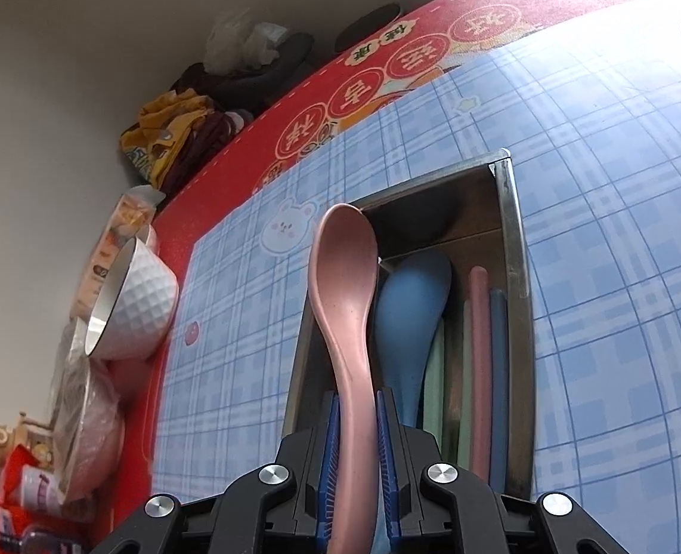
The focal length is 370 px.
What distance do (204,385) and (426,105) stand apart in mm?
272

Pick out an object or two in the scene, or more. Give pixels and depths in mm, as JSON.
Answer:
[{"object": "steel utensil tray", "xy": [512, 230], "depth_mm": 110}, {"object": "blue spoon", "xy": [414, 308], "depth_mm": 150}]

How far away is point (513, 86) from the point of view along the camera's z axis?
7.79 inches

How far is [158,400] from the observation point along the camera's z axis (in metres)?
0.320

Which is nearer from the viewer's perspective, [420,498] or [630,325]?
[420,498]

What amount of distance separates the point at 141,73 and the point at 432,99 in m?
1.164

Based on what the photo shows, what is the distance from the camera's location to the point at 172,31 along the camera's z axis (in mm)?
915

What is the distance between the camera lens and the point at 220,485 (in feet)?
0.680

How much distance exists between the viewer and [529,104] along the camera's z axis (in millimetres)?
183

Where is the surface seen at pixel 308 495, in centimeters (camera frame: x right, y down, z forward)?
(-0.8, 4.9, 7.2)

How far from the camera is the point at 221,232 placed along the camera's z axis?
381 millimetres

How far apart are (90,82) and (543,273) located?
1210 mm

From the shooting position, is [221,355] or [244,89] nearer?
[221,355]

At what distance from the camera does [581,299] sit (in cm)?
12.1

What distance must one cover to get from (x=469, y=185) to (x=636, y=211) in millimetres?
76

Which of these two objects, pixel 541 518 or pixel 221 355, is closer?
pixel 541 518

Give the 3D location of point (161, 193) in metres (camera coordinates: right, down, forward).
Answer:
(-0.383, -0.188, 0.716)

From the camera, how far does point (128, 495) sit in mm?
297
